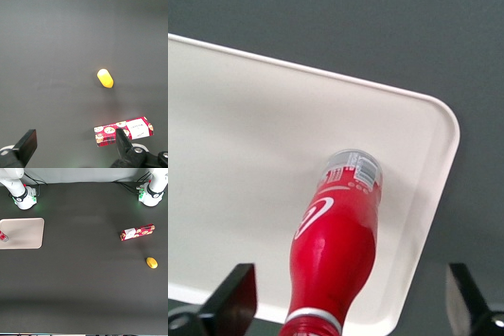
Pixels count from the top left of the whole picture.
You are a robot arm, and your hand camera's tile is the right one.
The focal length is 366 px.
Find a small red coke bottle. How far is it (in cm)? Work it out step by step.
Location: (338, 240)
Edges: (290, 257), (370, 271)
Span in pixels = √((370 − 290)² + (271 − 257)²) = 81 px
True span ≈ 4.1 cm
Depth = focal length × true span ÷ span in pixels = 366 × 4.1 ÷ 81 = 18.5 cm
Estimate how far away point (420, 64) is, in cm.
28.3
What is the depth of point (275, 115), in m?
0.30
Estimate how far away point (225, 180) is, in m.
0.32
